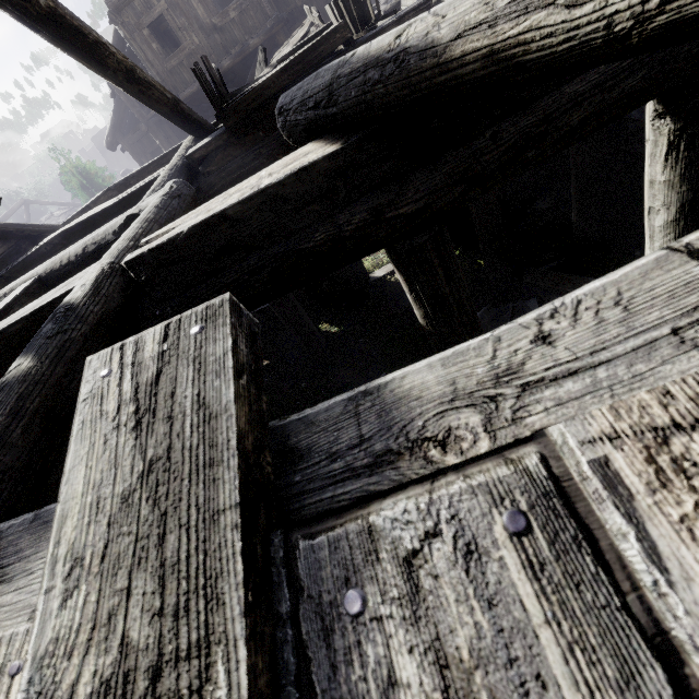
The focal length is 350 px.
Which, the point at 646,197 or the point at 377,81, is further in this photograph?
the point at 646,197

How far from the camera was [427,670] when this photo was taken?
48 centimetres

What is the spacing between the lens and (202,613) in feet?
1.80

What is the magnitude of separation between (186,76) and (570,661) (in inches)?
691

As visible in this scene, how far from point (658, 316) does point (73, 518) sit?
1246mm

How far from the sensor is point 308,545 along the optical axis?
0.63 metres

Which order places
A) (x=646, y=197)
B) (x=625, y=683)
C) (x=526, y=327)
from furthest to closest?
(x=646, y=197)
(x=526, y=327)
(x=625, y=683)

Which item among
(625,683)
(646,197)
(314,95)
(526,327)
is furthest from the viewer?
(646,197)

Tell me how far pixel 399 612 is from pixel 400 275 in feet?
9.35

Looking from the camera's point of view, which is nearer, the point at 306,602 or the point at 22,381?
the point at 306,602

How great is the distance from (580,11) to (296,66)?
5.08m

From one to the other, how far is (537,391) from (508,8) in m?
1.64

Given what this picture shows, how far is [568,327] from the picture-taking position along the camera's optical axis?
0.74 metres

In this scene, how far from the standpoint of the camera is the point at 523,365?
730 millimetres

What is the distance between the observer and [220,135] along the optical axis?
5609mm

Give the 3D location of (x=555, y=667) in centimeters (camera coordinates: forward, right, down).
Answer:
(43, 26, 40)

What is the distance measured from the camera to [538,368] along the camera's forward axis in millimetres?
710

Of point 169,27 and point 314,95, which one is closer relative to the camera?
point 314,95

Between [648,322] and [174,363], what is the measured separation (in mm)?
1007

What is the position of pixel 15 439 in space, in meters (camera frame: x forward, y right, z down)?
(1.69, -1.61, 0.44)

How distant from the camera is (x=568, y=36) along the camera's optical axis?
4.27ft

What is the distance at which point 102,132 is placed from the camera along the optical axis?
4478 centimetres

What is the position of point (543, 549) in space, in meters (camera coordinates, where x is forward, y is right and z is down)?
(0.50, 0.27, 0.28)
